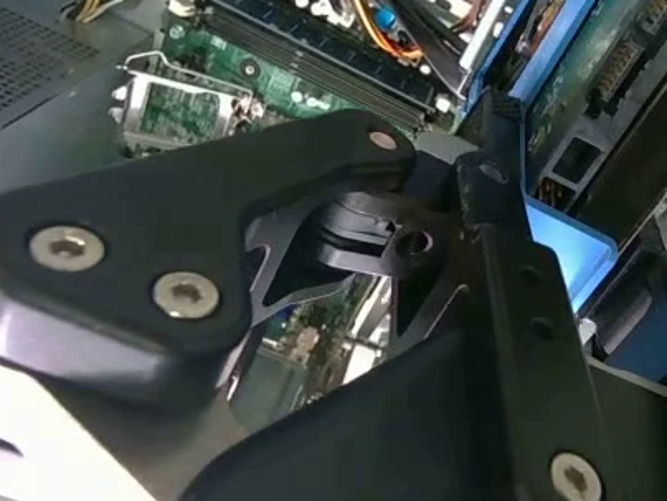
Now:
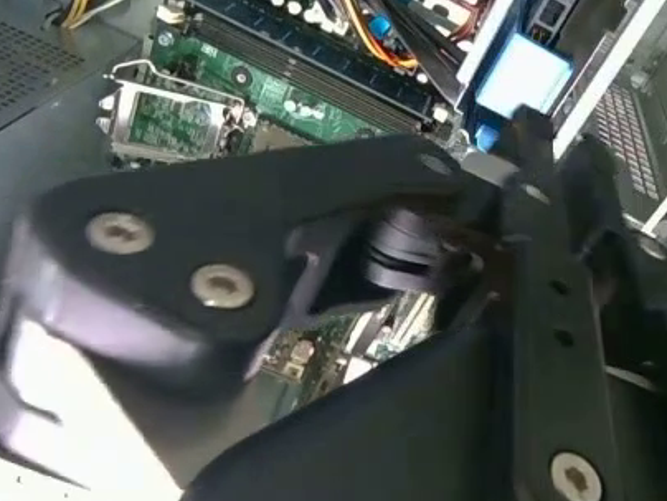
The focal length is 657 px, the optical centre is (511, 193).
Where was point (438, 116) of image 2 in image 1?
[440, 106]
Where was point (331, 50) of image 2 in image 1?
[336, 42]
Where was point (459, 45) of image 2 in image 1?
[461, 36]
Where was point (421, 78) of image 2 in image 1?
[425, 69]
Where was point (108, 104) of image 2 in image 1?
[121, 95]
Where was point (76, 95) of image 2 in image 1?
[91, 85]
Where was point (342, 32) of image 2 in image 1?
[348, 24]
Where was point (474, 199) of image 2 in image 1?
moved
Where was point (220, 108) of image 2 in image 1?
[229, 99]
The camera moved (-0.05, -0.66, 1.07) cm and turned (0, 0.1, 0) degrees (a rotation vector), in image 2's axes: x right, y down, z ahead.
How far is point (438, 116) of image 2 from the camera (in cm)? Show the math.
Same point in image 1: (440, 106)
Lens distortion: small
Corrected for the turn = (440, 106) rotated by (0, -0.1, 0) degrees = (439, 106)
Disparity in y = 106 - 116 = -10 px
Pixels from centre = 106 - 193 = -87 px
Depth = (focal length × move down - pixels from centre × move ahead) / disparity = (657 × (-0.66) - (-87) × 1.07) / (-10) = (-433.62 - (-93.09)) / (-10) = -340.53 / (-10) = 34.1 cm
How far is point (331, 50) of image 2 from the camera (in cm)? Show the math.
Same point in image 1: (336, 42)
Lens distortion: small
Corrected for the turn = (336, 42) rotated by (0, -0.1, 0) degrees = (335, 42)
Disparity in y = 42 - 50 = -8 px, too small to triangulate
Estimated depth ≈ 33.7 cm
